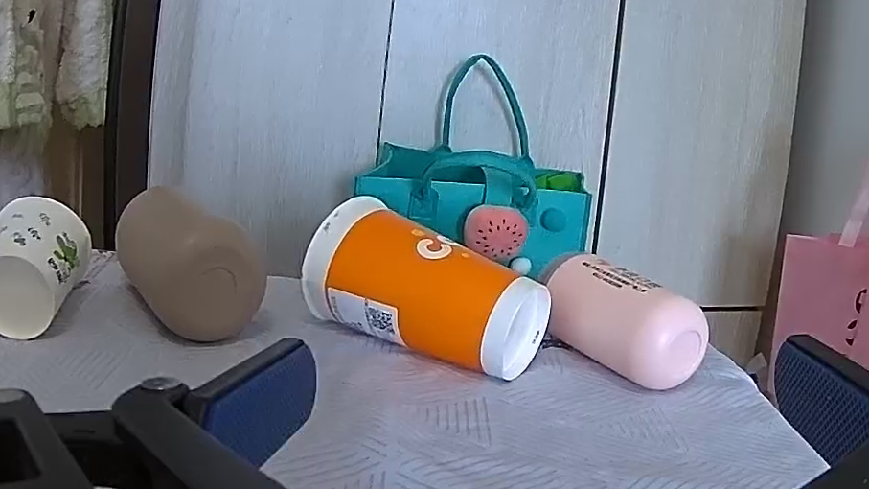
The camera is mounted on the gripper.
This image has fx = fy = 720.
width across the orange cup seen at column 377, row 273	68 mm
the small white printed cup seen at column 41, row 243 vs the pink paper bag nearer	the small white printed cup
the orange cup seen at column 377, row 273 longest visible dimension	151 mm
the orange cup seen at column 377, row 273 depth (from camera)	406 mm
